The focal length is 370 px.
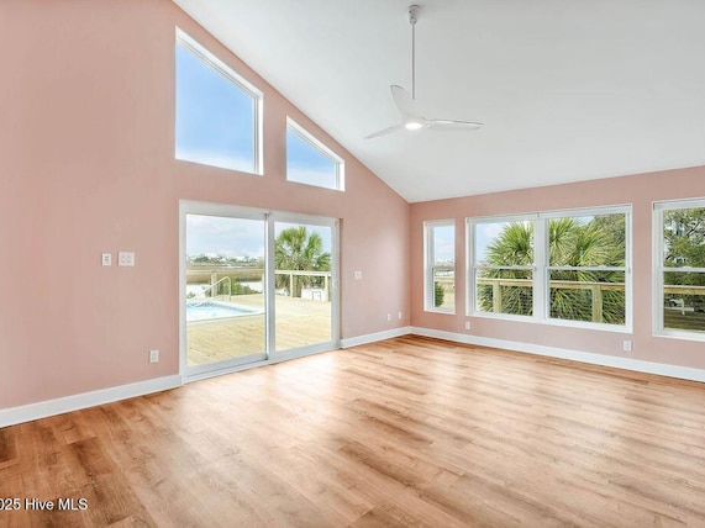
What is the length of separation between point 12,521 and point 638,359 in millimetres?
5871

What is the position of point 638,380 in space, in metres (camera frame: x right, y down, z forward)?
(3.26, 1.33, 4.11)

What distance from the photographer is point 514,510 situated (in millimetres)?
2008

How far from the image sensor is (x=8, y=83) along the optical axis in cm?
322

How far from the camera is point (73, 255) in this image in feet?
11.6

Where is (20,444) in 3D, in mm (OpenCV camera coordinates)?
(-2460, 1344, 2884)

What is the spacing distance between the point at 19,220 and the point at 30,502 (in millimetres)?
2262

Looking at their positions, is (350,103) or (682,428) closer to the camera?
(682,428)

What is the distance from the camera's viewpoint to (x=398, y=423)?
311cm

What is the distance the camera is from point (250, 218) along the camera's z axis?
4.86m

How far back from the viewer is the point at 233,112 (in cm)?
482

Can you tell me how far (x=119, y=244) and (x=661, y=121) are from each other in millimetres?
5555

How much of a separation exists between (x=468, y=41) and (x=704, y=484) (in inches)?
147

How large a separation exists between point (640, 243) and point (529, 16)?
3.14m

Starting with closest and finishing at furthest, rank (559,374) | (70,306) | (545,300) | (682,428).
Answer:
1. (682,428)
2. (70,306)
3. (559,374)
4. (545,300)

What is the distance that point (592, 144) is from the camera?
4224 mm

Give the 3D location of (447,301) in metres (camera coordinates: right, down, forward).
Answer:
(1.71, 0.67, 6.61)

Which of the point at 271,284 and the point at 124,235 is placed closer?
the point at 124,235

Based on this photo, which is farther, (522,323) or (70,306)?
(522,323)

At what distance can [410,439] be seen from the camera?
2825 millimetres

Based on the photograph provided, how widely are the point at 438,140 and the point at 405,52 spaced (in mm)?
1407

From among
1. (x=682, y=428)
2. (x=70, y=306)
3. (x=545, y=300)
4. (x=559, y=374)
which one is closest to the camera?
(x=682, y=428)

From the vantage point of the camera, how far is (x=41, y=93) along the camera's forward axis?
11.1ft
